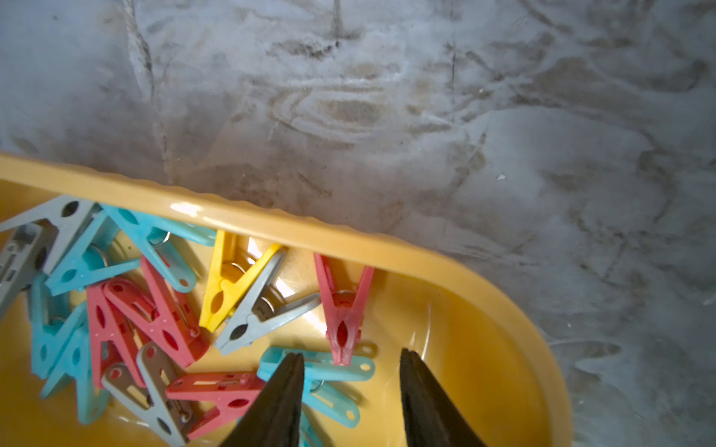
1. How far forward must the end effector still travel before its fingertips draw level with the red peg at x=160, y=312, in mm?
Around 26 mm.
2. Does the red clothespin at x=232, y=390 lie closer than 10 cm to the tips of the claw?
Yep.
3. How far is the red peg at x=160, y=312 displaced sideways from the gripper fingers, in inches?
3.7 in left.
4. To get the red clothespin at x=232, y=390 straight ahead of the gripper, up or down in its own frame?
Down.
